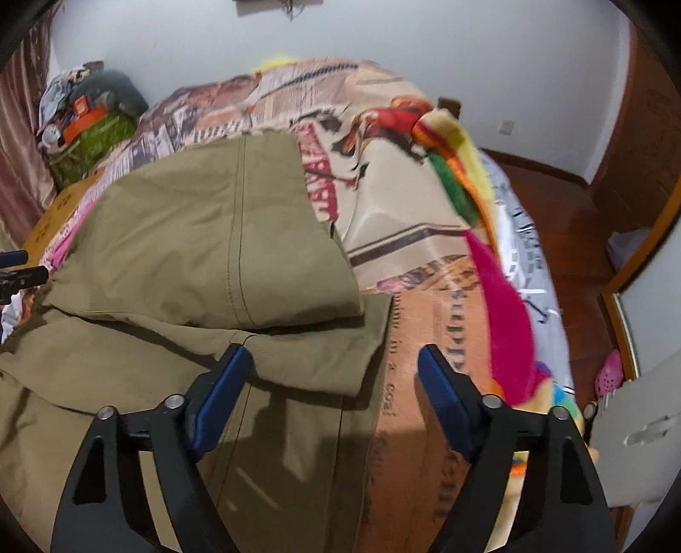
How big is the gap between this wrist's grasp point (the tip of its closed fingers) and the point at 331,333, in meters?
0.02

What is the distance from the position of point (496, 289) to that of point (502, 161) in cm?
167.6

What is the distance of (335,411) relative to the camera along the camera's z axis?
140 mm

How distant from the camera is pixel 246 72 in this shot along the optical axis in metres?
0.99

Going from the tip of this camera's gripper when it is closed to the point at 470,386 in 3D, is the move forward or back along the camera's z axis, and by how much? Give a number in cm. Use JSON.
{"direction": "back", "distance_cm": 5.1}

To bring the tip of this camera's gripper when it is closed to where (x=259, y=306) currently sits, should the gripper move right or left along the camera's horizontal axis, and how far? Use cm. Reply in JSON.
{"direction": "left", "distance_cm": 4.0}

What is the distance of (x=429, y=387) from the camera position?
9.4 cm

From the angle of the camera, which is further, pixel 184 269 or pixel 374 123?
pixel 374 123

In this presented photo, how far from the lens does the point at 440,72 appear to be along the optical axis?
0.94 m

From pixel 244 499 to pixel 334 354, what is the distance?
0.325 ft

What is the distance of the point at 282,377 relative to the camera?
0.13 m

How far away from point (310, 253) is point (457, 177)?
219 millimetres

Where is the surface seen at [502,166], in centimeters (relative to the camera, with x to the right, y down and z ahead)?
(105.4, -71.7, 127.0)

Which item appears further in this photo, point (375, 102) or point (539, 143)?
point (539, 143)

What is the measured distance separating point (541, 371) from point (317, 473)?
159 mm

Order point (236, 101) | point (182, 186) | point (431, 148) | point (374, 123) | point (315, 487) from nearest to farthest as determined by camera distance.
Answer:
point (315, 487) → point (182, 186) → point (374, 123) → point (431, 148) → point (236, 101)

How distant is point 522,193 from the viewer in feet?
3.69

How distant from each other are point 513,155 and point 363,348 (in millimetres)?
1787

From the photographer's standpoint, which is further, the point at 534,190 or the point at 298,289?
the point at 534,190

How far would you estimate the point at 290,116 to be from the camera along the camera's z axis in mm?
390

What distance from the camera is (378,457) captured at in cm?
12.0

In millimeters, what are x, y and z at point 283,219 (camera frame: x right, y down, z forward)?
(-36, -46, 189)

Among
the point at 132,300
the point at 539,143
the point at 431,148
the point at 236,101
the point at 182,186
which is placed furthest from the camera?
the point at 539,143

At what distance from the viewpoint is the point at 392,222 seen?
7.51 inches

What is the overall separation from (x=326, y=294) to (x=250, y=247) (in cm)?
5.8

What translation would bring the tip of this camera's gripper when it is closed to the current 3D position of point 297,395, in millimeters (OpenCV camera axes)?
(-22, 31, 17)

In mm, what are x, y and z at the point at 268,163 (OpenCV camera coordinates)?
(-65, -121, 243)
